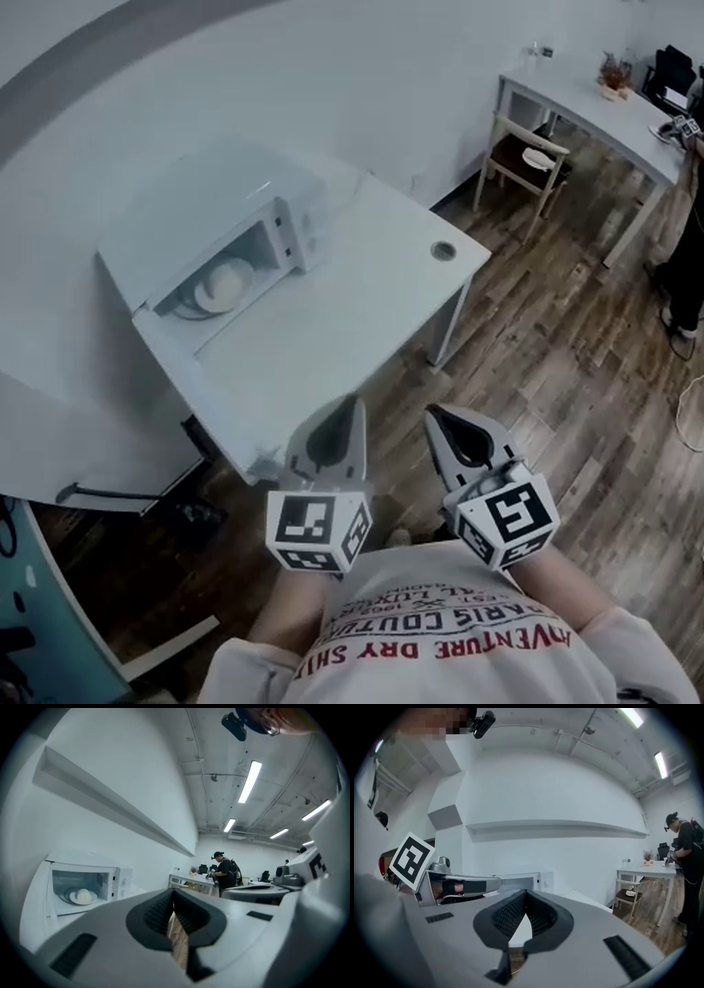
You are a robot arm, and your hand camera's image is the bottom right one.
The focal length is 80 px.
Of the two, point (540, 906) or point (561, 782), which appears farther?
point (561, 782)

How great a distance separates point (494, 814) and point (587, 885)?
1366 mm

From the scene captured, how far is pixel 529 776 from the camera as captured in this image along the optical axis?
2.682ft

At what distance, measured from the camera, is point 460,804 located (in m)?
0.586

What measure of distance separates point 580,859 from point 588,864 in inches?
5.46

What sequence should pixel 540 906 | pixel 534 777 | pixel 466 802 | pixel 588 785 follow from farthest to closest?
pixel 588 785
pixel 534 777
pixel 466 802
pixel 540 906

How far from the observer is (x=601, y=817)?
2.859ft

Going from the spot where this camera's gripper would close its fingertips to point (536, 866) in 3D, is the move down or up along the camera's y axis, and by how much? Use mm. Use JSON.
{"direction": "down", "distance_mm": 149}

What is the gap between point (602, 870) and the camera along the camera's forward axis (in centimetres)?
93.6

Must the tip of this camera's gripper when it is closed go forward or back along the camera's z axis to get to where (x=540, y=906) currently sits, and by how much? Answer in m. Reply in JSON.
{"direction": "back", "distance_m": 0.026}

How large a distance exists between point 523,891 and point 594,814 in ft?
4.103

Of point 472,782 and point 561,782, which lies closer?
point 472,782

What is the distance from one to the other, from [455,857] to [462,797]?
0.569 meters

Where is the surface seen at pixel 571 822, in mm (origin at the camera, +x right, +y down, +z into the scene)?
(480, -282, 846)

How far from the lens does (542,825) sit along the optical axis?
0.914 meters

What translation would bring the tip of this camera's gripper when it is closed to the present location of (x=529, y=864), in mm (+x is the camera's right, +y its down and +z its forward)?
(15, 130, 744)

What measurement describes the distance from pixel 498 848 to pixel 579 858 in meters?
0.952

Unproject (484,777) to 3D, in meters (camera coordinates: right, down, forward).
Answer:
(-0.534, -0.850, 0.753)

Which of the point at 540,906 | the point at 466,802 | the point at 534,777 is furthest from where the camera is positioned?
the point at 534,777

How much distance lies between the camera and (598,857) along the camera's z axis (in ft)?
3.117

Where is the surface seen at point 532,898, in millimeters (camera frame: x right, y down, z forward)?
(4, 65, 95)

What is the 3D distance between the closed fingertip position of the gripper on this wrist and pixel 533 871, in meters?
0.770

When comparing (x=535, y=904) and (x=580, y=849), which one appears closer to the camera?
(x=535, y=904)

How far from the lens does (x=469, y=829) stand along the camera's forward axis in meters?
0.757

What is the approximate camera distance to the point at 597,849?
3.159 ft

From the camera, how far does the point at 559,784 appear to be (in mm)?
851

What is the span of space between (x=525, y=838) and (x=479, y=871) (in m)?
0.613
